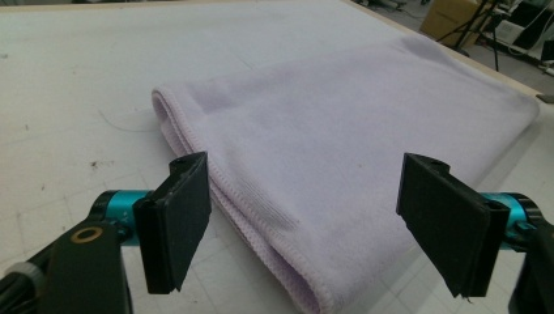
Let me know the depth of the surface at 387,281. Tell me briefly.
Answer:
Looks like 0.153 m.
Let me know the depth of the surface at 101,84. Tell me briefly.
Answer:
Looks like 0.229 m.
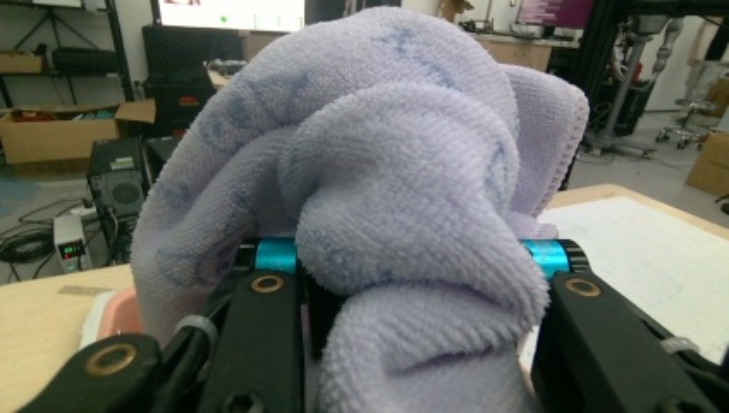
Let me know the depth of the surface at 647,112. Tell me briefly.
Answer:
Looks like 3.934 m.
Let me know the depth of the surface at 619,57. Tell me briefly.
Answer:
Looks like 3.176 m.
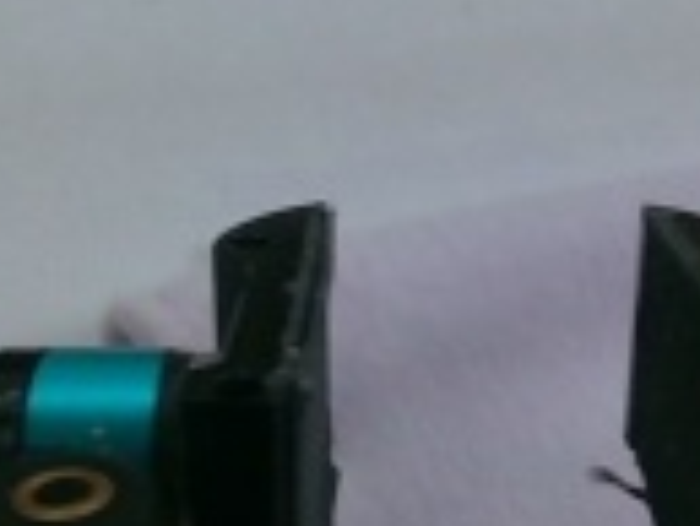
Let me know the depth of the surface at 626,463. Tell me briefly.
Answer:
Looks like 0.165 m.
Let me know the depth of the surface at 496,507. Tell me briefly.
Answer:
Looks like 0.156 m.
